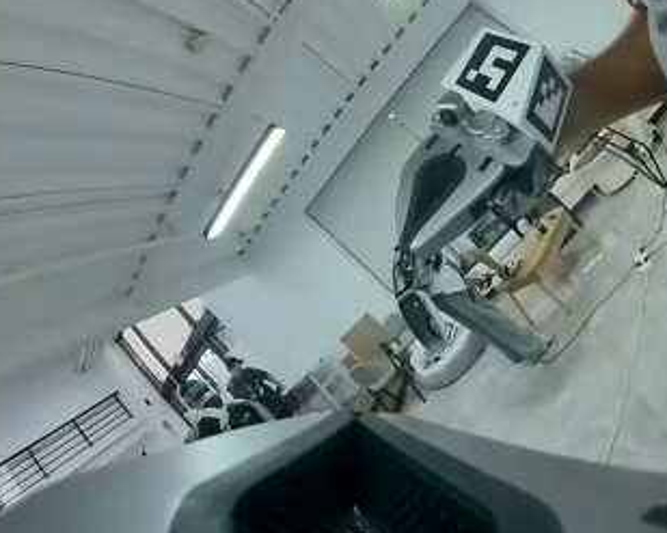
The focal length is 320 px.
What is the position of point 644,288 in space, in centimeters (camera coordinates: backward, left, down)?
(-144.0, -181.3, 13.4)

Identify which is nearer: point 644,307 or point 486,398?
point 644,307

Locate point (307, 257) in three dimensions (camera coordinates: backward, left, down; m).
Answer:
(-4.536, 0.363, -0.121)

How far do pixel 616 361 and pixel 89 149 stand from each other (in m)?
3.07

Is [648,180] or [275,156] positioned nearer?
[648,180]

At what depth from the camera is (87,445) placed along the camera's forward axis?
570.7cm

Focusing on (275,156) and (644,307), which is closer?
(644,307)

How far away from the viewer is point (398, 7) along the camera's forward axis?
9.152 ft

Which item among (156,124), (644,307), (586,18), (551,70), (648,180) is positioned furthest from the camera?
(586,18)

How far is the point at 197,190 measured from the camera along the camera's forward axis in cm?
265.9

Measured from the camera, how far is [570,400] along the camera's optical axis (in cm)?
144.3

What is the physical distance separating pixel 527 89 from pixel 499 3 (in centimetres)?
434.5

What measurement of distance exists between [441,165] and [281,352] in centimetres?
503.4

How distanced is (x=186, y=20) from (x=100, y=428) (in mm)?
8160

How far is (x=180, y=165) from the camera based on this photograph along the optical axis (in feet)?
7.59

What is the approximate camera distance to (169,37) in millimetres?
1420

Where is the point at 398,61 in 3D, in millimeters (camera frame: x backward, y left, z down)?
(-3459, -749, -2463)

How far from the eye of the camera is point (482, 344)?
2.94m

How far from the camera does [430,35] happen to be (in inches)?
127.77

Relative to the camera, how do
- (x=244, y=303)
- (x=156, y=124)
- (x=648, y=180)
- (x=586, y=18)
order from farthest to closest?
(x=244, y=303) → (x=586, y=18) → (x=648, y=180) → (x=156, y=124)

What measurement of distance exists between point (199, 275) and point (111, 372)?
203.61 inches

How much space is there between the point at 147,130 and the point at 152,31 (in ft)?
2.12

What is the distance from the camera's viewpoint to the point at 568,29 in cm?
264.4
